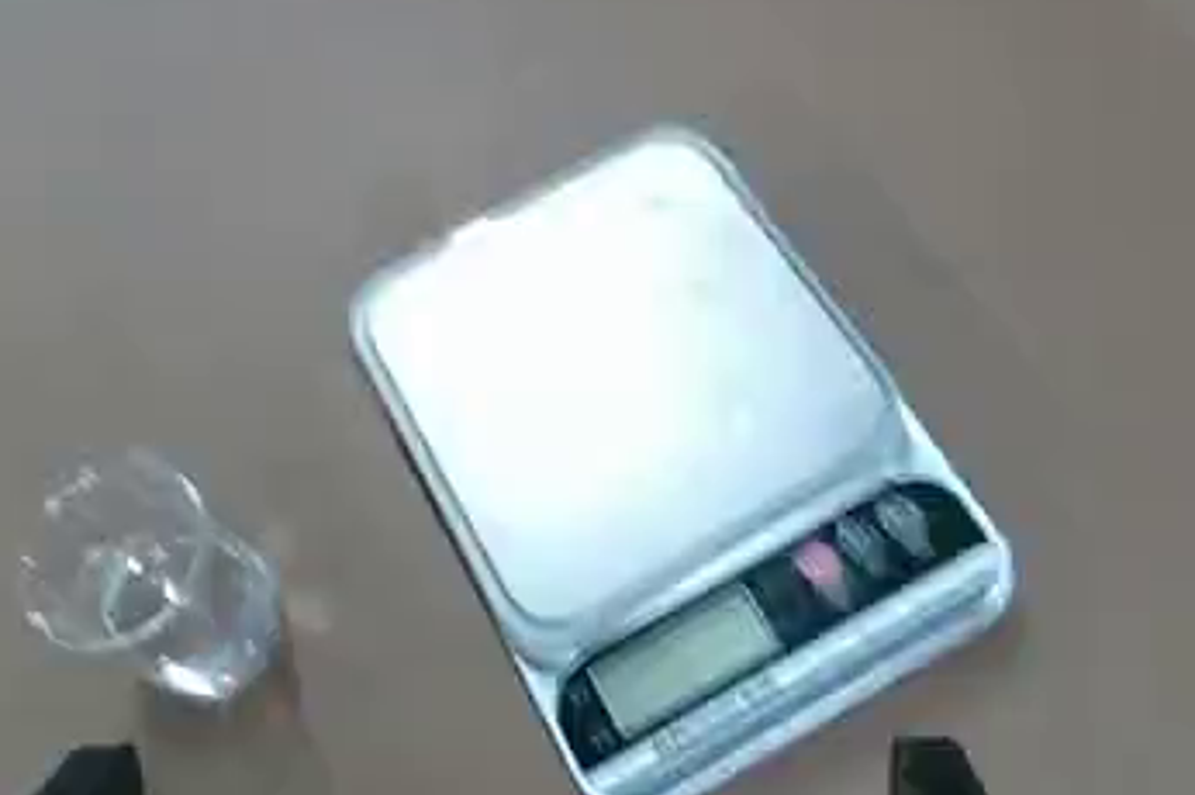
the balance width (real)	0.143 m.
the balance range from camera	0.406 m.
